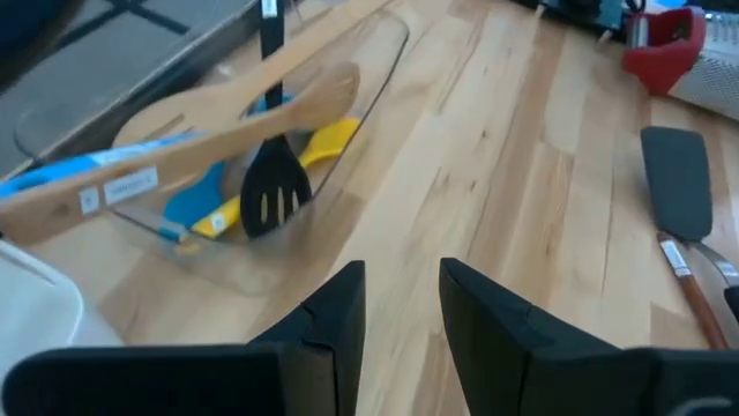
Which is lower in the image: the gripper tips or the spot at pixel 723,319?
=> The spot at pixel 723,319
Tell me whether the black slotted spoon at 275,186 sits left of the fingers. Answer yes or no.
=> Yes
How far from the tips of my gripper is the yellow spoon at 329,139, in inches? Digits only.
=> 10.6
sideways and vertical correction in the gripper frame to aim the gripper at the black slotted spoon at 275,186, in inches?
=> left: 3.5; down: 1.1
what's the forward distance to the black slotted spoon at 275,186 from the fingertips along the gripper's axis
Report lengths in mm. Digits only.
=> 191
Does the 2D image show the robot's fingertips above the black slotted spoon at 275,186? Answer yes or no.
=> No
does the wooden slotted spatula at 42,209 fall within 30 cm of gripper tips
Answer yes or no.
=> Yes
